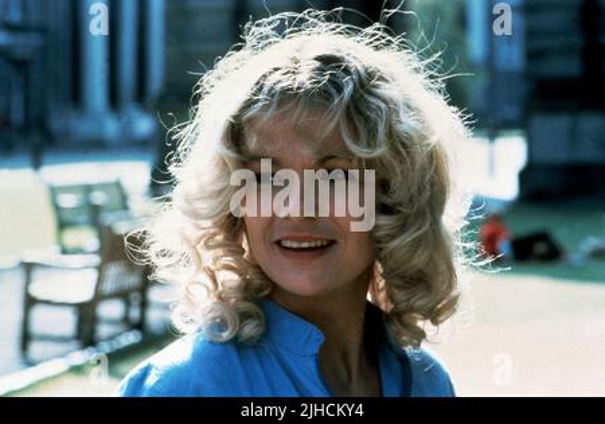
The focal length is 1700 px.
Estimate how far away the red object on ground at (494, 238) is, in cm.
1563.7
